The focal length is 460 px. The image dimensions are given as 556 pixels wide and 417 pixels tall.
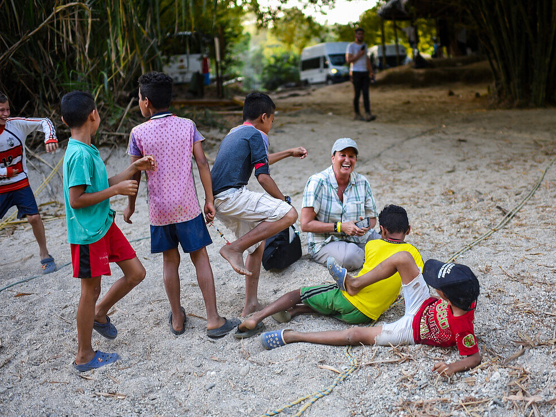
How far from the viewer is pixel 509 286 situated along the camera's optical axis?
3054 millimetres

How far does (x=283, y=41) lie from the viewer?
30922 millimetres

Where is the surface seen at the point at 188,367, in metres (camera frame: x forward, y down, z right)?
(2.58, 0.89, -0.50)

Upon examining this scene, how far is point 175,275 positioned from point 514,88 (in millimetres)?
9291

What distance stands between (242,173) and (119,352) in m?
1.30

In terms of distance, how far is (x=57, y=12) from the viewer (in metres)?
5.60

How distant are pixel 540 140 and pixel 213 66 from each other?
19186 mm

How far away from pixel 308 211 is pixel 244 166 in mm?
752

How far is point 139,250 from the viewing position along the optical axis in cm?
435

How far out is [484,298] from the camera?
296 cm

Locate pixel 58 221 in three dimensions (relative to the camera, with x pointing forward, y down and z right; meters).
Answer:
(5.28, 0.14, -2.49)

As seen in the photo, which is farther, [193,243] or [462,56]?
[462,56]

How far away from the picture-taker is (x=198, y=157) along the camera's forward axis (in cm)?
269

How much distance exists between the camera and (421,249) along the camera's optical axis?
387 centimetres

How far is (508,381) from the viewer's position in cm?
212

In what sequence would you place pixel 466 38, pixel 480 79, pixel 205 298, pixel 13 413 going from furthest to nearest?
1. pixel 466 38
2. pixel 480 79
3. pixel 205 298
4. pixel 13 413

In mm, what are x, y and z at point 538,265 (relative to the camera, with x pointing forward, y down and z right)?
(3266, 401, 1833)

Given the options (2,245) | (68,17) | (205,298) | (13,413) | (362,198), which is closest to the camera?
(13,413)

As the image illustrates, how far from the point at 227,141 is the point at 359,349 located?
1.47 m

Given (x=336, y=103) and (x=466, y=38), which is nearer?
(x=336, y=103)

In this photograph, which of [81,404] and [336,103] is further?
[336,103]

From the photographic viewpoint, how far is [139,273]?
2.67 m

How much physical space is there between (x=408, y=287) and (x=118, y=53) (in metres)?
5.60
